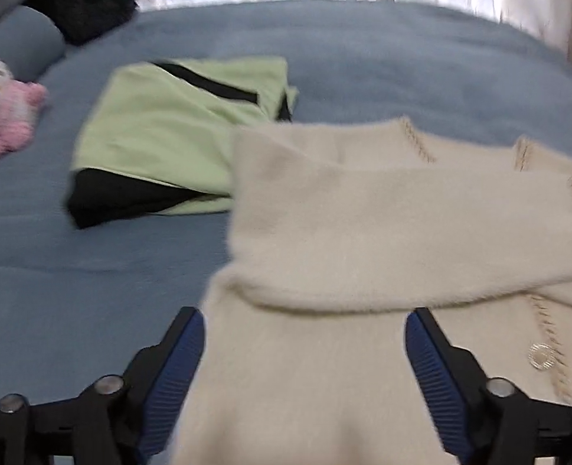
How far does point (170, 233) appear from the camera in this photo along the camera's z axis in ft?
1.186

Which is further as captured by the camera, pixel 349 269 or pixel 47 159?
pixel 47 159

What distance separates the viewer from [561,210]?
0.340 meters

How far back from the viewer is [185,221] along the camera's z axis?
373 millimetres

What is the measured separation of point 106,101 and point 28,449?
530 mm

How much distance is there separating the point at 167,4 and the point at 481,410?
55.27 inches

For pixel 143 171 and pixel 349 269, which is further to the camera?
pixel 143 171

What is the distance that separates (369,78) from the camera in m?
0.572

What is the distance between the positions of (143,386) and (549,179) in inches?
18.94

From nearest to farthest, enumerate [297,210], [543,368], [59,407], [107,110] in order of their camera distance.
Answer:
[59,407] → [543,368] → [297,210] → [107,110]

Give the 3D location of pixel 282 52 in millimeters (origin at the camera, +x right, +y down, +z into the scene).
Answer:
(-9, -355, 654)

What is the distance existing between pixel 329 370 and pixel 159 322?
0.144 m

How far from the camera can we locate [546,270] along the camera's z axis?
286 mm

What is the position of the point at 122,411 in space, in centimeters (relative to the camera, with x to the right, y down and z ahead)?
(-3.7, 4.0, 6.9)

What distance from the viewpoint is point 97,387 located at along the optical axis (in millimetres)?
71

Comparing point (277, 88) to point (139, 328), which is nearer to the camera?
point (139, 328)

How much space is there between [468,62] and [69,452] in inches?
32.97

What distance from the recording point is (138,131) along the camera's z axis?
0.424 metres

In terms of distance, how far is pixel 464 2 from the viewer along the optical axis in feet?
3.267

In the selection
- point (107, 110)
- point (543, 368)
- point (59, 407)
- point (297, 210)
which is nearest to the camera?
point (59, 407)

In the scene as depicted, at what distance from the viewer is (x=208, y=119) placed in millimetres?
444

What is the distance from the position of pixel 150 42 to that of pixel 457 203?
78.3cm

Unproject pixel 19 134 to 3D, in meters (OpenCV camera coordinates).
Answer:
(-0.471, -0.167, 0.493)
